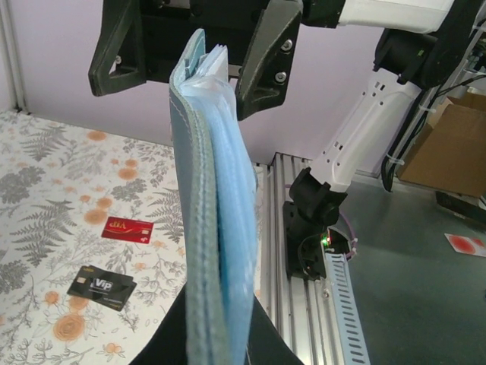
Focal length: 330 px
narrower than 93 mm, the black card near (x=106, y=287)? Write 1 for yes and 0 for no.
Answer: 1
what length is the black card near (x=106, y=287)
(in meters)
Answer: close to 0.09 m
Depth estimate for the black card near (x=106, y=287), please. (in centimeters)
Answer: Estimated at 50 cm.
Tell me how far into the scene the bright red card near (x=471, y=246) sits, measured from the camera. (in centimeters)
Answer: Close to 73 cm.
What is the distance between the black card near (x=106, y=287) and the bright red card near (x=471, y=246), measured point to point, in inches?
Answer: It's about 30 in.
